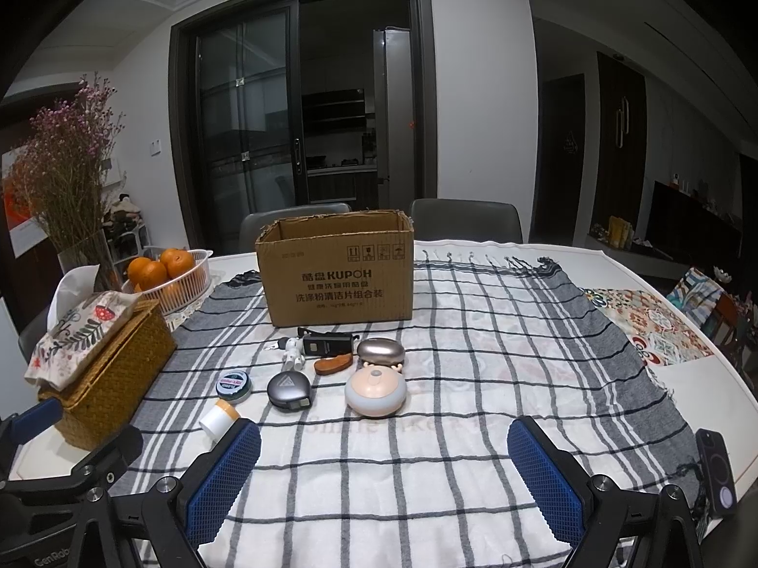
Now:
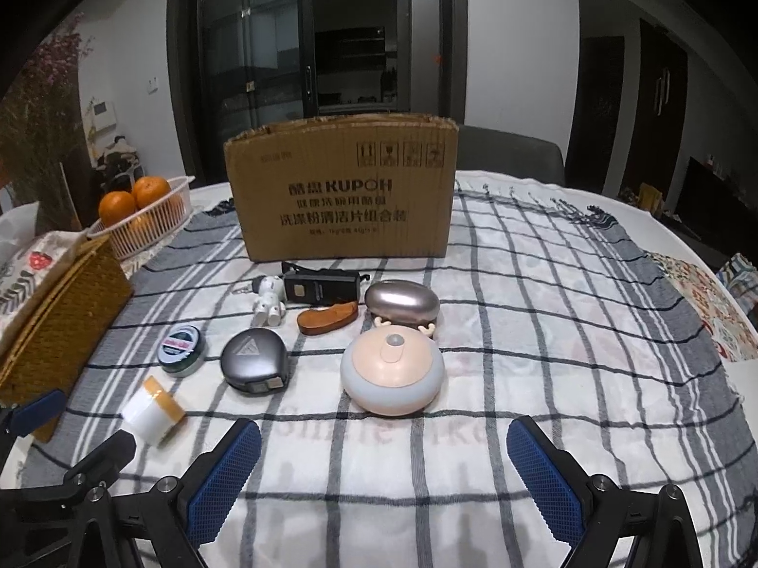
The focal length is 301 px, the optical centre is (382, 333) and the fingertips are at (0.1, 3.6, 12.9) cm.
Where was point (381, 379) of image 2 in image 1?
[368, 395]
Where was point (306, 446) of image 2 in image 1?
[325, 437]
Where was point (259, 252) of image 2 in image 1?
[280, 320]
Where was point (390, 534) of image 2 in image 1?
[378, 480]
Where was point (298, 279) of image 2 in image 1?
[312, 339]
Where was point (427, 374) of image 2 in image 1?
[396, 390]
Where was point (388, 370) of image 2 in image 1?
[372, 390]
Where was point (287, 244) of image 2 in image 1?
[301, 315]
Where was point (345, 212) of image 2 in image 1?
[341, 292]
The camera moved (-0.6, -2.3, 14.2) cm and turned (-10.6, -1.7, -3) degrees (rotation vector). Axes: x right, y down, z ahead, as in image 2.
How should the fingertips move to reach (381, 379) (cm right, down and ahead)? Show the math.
In image 1: (368, 395)
Lens distortion: small
Without the rotation = (368, 395) rotated by (10.6, 1.7, 3) degrees = (375, 338)
Parallax in y = 338 - 379 = -41 px
Pixels from centre = 338 - 333 = 5 px
Depth = (focal length * move down - pixels from centre * move ahead) / parallax = (301 * (-2.3) - 5 * 14.2) / (-41) = (-692.3 - 71) / (-41) = -763.3 / (-41) = 18.6 cm
Right of the camera = (x - centre x) * depth / focal length = (381 - 382) * 18.6 / 301 = -0.1 cm
Down from the camera = (y - centre y) * depth / focal length = (379 - 333) * 18.6 / 301 = 2.8 cm
Offset = (right, down, depth) - fingertips = (-0.1, 2.8, 18.6) - (0.1, 3.6, 12.9) = (-0.2, -0.8, 5.7) cm
Would the fingertips close on that exact spot? no
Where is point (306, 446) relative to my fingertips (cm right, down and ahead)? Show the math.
In image 1: (325, 437)
Lens distortion: small
Without the rotation = (325, 437) rotated by (10.6, 1.7, 3) degrees = (333, 375)
Parallax in y = 375 - 446 = -71 px
Pixels from centre = 375 - 333 = 42 px
Depth = (focal length * move down - pixels from centre * move ahead) / parallax = (301 * (-2.3) - 42 * 14.2) / (-71) = (-692.3 - 596.4) / (-71) = -1288.7 / (-71) = 18.2 cm
Right of the camera: about -5.0 cm
Down from the camera: about 7.4 cm
Offset = (right, down, depth) - fingertips = (-5.0, 7.4, 18.2) - (0.1, 3.6, 12.9) = (-5.1, 3.8, 5.3) cm
Would the fingertips close on that exact spot? no
